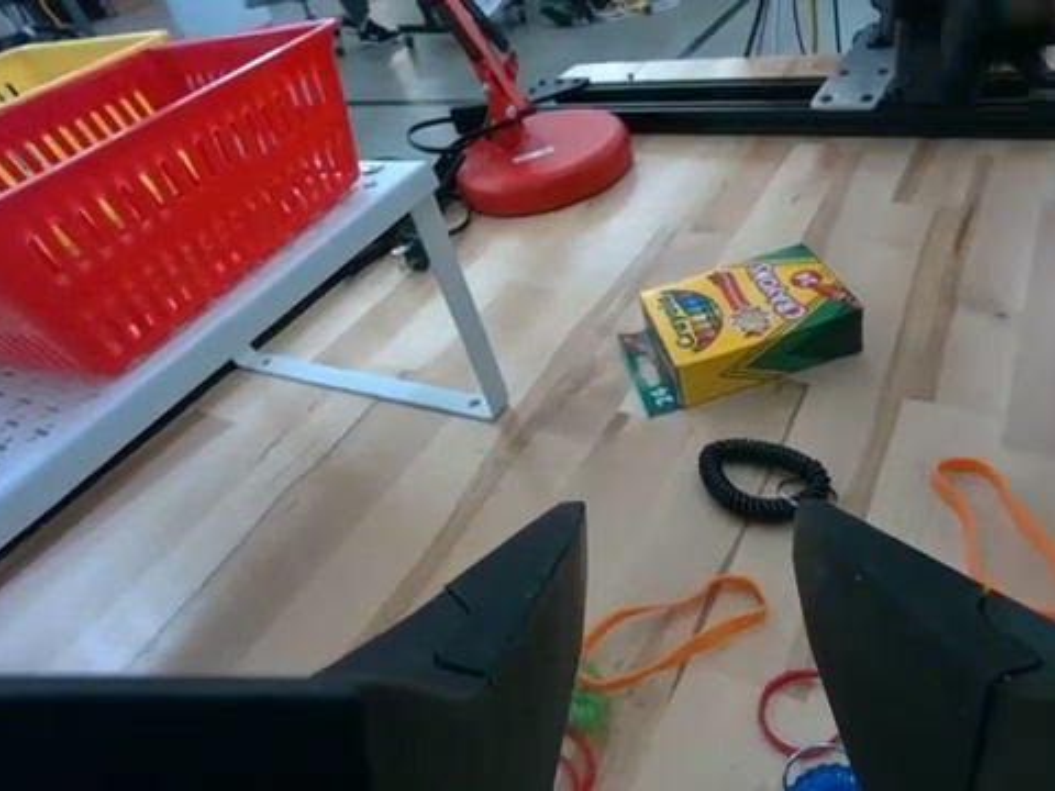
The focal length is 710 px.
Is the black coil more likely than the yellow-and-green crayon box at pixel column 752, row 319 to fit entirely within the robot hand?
yes
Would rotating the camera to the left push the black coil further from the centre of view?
yes
